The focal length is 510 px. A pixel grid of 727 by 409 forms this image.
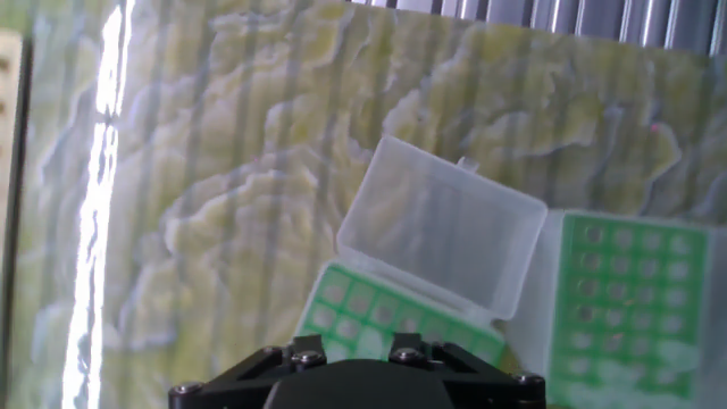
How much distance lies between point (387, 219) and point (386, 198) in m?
0.02

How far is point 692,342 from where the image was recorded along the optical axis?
0.31 metres

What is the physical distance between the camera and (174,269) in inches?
18.08

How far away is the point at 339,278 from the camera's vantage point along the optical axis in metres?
0.32

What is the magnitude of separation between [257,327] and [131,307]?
114 millimetres

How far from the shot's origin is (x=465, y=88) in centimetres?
45.4

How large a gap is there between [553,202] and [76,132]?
0.43 m

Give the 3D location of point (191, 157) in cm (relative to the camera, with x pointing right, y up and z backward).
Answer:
(-15.7, 3.8, -46.1)

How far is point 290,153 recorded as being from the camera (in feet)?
1.50

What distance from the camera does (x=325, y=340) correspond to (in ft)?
1.04

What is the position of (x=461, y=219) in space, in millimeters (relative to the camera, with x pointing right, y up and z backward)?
(84, -18, -452)

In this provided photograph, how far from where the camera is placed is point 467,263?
0.45 meters

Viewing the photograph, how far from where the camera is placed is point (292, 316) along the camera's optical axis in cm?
45.5

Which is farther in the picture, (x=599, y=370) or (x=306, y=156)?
(x=306, y=156)

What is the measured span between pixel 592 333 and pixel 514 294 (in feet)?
0.33

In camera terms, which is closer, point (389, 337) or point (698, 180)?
point (389, 337)

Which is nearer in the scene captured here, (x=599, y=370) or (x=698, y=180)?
(x=599, y=370)

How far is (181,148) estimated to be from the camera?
461 mm

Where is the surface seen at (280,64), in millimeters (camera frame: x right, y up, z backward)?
(-78, 121, -459)

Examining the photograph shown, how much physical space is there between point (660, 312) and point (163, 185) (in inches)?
15.68

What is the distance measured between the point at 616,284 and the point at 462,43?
0.801ft
